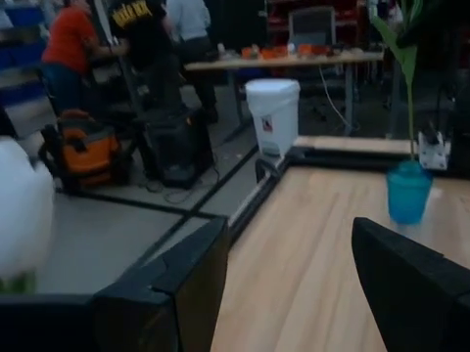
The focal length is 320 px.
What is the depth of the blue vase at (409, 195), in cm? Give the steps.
Physical size ≈ 10.3 cm
Edges: (409, 161), (409, 224)
Apparent size = 224 - 161 = 63 px
Depth = focal length * physical size / apparent size = 320 * 10.3 / 63 = 52.3 cm
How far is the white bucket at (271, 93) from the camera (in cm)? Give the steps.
Physical size ≈ 60.6 cm
Edges: (272, 79), (272, 154)
Apparent size = 154 - 79 = 75 px
Depth = focal length * physical size / apparent size = 320 * 60.6 / 75 = 258.6 cm
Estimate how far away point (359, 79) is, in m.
3.473
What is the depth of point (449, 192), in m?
0.589
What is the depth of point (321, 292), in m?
0.423
